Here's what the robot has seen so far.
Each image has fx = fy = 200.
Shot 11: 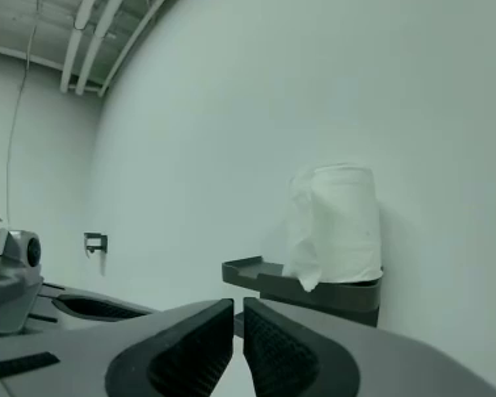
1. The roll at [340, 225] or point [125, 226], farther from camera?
Point [125, 226]
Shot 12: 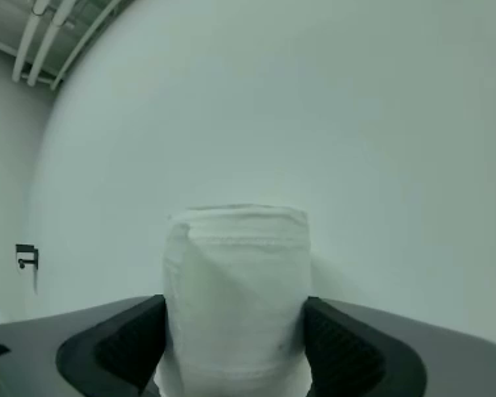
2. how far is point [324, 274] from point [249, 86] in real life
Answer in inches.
7.8 inches
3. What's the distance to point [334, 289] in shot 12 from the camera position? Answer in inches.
5.3 inches
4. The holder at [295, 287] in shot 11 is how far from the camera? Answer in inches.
6.3 inches
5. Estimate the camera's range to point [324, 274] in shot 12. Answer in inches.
5.5 inches
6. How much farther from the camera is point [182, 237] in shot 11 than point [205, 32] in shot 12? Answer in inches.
6.4 inches
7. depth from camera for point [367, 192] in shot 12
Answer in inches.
5.3 inches
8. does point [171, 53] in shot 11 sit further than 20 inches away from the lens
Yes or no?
Yes
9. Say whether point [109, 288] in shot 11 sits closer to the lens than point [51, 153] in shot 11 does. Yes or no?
Yes
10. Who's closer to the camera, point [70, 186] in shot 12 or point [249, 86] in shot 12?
Point [249, 86] in shot 12
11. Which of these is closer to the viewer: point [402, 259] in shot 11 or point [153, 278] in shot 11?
Point [402, 259] in shot 11
